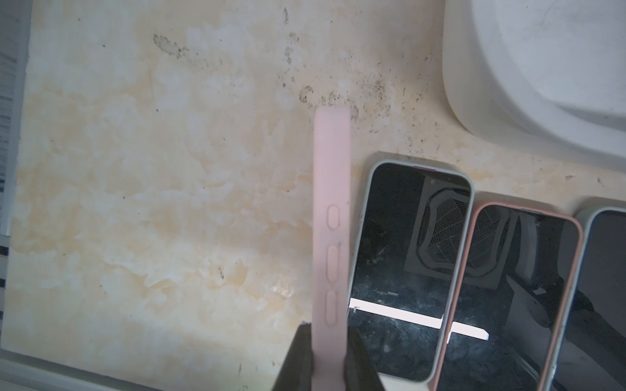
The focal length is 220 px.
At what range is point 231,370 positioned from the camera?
174mm

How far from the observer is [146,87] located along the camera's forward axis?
169 millimetres

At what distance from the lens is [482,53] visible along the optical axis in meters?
0.087

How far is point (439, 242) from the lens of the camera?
157mm

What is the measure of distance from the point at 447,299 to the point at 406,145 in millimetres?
109

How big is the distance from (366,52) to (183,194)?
17.1cm

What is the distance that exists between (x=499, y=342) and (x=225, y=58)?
280 millimetres

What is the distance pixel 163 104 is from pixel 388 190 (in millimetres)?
182

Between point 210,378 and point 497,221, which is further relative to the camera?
point 210,378

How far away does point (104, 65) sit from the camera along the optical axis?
0.556ft

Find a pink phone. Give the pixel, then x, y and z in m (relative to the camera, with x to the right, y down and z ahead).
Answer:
[332,203], at (0.004, -0.001, 0.064)

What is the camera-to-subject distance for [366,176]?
164 mm

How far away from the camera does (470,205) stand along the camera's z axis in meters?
0.153

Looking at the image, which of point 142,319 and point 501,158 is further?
point 142,319

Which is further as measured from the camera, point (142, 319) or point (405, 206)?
point (142, 319)

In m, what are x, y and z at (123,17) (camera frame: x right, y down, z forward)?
(-0.150, -0.135, 0.167)

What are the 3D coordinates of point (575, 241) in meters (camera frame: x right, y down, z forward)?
(0.177, 0.022, 0.152)

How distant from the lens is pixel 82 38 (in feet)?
0.555
